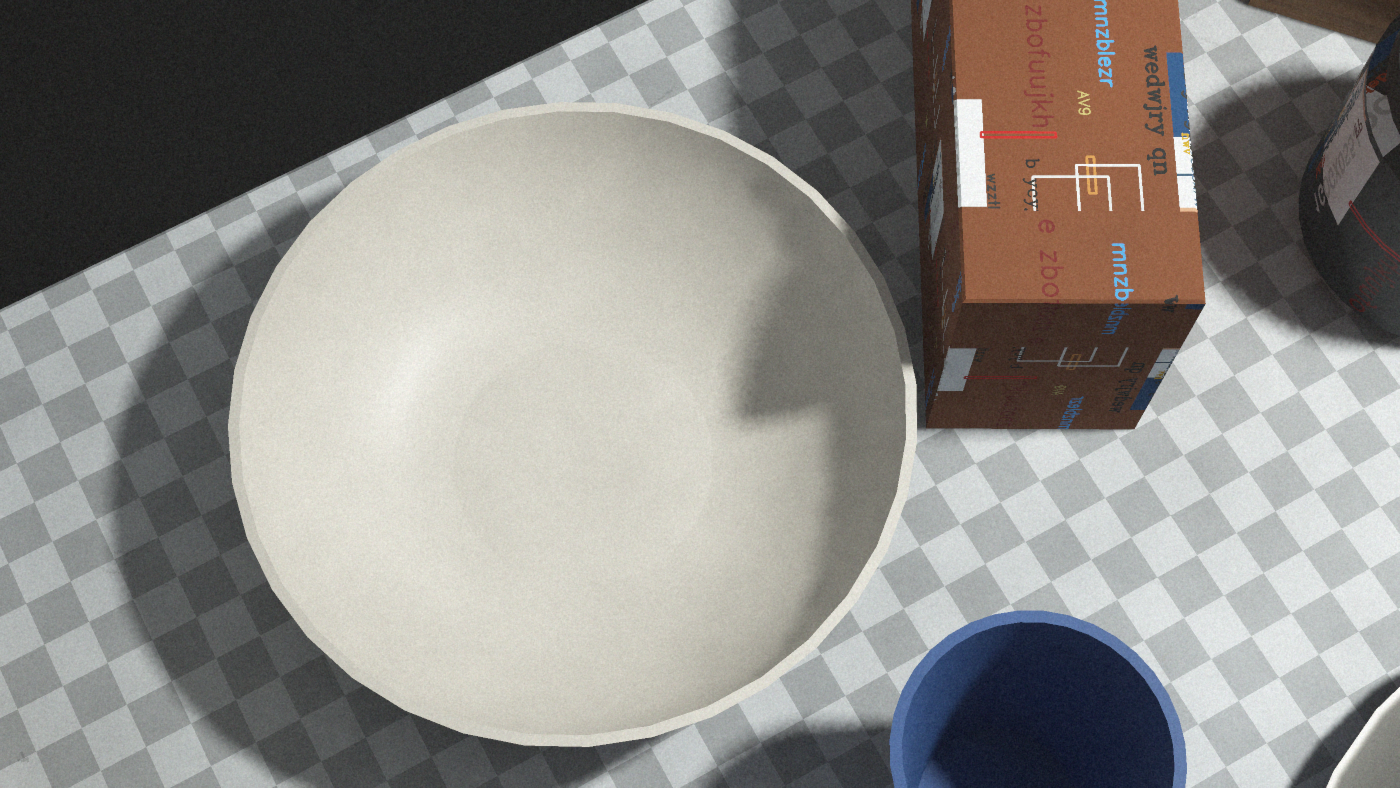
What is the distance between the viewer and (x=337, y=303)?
1.916 feet

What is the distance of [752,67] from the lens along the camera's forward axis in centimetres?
64.5

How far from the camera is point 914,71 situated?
639 mm

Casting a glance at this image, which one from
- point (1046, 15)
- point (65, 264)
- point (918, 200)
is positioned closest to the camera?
point (1046, 15)

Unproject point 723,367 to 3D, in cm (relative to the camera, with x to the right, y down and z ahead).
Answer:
(0.7, -0.8, 60.2)

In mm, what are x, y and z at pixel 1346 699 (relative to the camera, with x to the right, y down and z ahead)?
(182, 86, 570)

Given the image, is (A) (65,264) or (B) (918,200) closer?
(B) (918,200)

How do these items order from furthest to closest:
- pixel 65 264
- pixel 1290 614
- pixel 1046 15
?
pixel 65 264
pixel 1290 614
pixel 1046 15

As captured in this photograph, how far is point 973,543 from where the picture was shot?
58.7 centimetres

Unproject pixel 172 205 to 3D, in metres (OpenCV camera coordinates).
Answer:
(-0.427, -0.153, 1.637)

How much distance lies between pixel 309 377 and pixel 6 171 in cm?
117.8

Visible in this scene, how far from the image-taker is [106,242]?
5.334 ft

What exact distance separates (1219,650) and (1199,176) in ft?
0.496

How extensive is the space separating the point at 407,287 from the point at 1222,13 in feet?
0.905

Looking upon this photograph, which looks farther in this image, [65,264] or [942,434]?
[65,264]

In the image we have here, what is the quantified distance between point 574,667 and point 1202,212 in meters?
0.240

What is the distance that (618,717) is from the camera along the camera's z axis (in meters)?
0.536

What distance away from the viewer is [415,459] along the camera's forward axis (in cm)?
59.2

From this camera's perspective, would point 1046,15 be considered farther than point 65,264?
No

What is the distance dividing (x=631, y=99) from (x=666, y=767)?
0.696 ft

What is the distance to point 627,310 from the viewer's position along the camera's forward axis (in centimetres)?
60.9

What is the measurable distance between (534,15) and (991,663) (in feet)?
4.138

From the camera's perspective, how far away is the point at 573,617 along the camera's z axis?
1.885 feet
